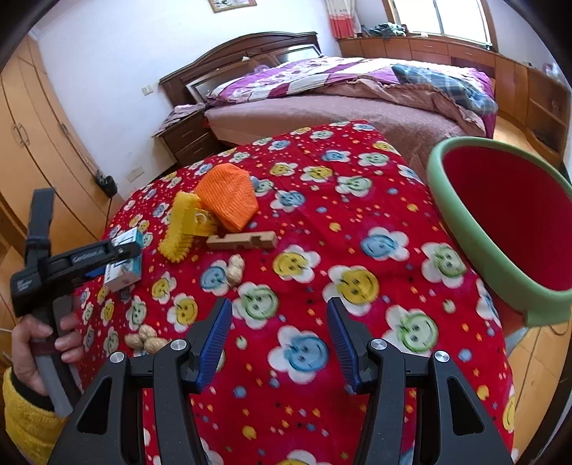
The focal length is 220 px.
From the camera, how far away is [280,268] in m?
0.178

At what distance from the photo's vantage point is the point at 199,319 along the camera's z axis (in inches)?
6.74

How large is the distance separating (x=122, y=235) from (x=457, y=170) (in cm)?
46.7

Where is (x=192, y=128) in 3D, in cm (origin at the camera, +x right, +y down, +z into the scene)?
(-76.1, -99.8, 159.5)

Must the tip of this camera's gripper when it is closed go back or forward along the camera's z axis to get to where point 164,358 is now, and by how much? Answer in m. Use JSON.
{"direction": "back", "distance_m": 0.064}

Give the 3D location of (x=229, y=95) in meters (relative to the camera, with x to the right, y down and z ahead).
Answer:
(-0.412, -1.181, 1.428)

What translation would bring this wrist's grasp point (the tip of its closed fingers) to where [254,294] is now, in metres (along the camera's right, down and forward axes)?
(-0.022, 0.002, 0.040)

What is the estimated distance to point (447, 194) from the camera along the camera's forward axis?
5.50 inches

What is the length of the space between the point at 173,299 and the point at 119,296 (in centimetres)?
11.1

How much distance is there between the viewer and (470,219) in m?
0.119

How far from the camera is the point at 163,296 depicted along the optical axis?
0.665 ft

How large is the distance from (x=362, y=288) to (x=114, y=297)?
29.6cm

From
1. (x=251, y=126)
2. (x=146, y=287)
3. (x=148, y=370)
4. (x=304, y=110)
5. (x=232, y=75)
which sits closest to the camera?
(x=148, y=370)

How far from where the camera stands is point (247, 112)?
1.146 m

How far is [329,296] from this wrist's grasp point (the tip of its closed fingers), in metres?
0.038

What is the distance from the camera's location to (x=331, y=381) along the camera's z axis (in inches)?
4.38

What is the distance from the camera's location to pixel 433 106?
18.24 inches

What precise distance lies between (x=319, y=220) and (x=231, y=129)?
4.922 ft

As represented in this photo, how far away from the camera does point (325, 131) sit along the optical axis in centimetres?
33.3

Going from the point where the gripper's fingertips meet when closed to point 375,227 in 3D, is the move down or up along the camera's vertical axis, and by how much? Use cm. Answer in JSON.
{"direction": "up", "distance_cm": 5.1}

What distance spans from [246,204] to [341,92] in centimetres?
89.1

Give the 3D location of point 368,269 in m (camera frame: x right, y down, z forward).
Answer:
(0.063, 0.018, 0.149)

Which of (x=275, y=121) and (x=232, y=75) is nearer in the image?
(x=275, y=121)

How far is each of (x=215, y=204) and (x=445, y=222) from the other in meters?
0.221

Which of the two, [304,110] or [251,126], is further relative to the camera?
[251,126]

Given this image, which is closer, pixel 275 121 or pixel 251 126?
pixel 275 121

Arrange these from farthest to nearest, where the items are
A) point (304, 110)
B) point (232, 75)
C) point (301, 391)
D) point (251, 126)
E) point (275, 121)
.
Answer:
point (232, 75), point (251, 126), point (275, 121), point (304, 110), point (301, 391)
